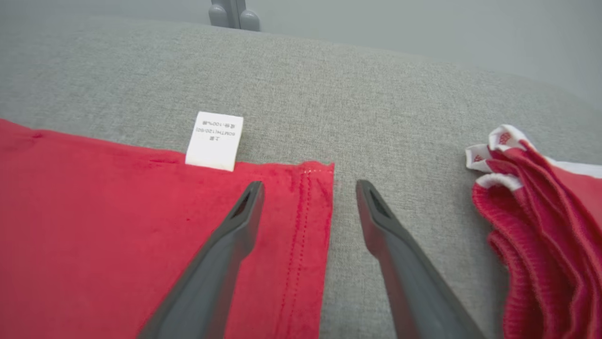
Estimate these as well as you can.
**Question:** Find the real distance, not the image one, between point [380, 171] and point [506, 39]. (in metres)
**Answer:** My estimate is 0.533 m.

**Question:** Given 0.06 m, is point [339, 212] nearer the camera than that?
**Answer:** No

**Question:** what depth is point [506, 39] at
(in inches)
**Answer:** Close to 17.5 in.

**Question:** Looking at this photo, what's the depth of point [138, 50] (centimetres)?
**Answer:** It's roughly 19.1 cm from the lens.

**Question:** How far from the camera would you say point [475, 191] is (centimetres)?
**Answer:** Somewhere near 13.0 cm.

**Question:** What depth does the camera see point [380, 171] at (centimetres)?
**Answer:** Roughly 15.0 cm.

